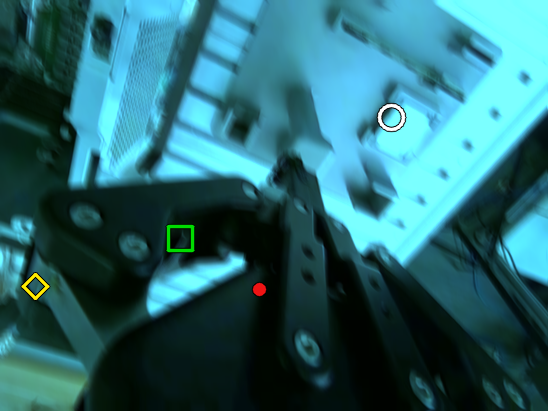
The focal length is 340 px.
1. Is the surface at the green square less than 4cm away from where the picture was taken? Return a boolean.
false
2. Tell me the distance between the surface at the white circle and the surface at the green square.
29.0cm
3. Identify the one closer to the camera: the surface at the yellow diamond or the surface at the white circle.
the surface at the yellow diamond
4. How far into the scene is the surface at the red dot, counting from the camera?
8.4cm
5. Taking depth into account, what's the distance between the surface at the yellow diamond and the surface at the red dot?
5.3cm
